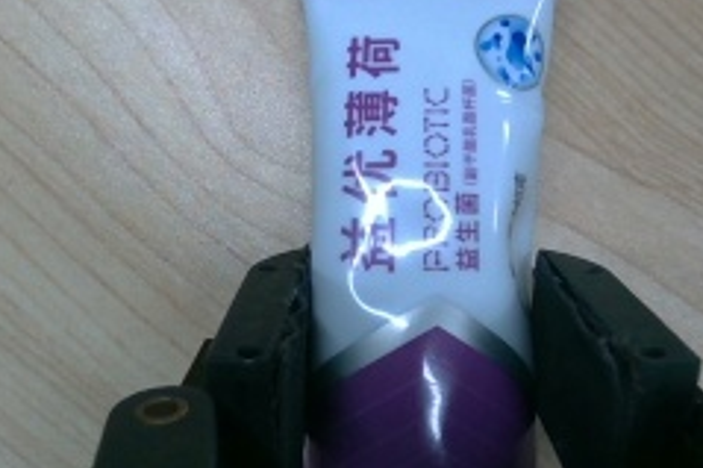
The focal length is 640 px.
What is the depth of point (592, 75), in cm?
11.7
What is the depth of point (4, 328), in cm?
11.3
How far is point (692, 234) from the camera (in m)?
0.114
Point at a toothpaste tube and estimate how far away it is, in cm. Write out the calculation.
Position in the image: (427, 27)
Endpoints: (313, 285), (525, 285)
Apparent size = 525 − 313 = 212 px
Physical size ≈ 3.0 cm
Depth = focal length × physical size / apparent size = 640 × 3.0 / 212 = 9.1 cm
